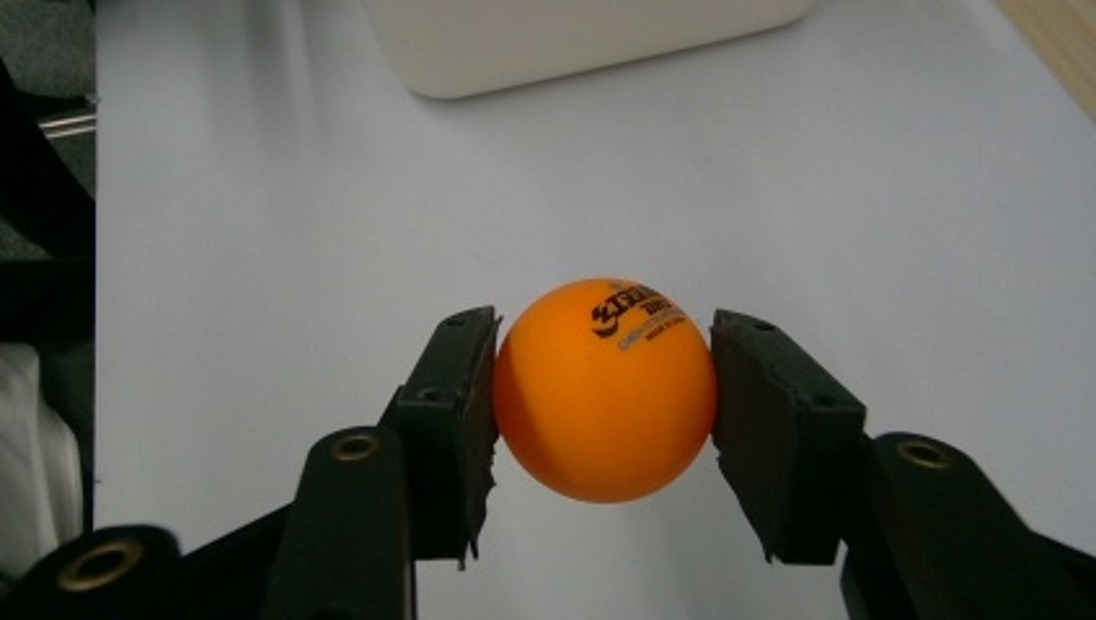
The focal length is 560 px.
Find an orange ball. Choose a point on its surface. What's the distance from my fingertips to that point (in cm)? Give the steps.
Where the fingertips would meet: pixel (591, 342), depth ~ 11.2 cm
Orange ball: pixel (603, 365), depth ~ 7.4 cm
Forward = object depth - fingertip depth = 7.4 - 11.2 = -3.8 cm
Right of the fingertips ~ -0.1 cm
Down from the fingertips ~ 0.1 cm
Distance = sqrt(forward**2 + right**2 + down**2) = sqrt((-3.8)**2 + (-0.1)**2 + 0.1**2) = 3.8 cm
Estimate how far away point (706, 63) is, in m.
0.310
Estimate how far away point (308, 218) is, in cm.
27.0
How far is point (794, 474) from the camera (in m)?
0.067
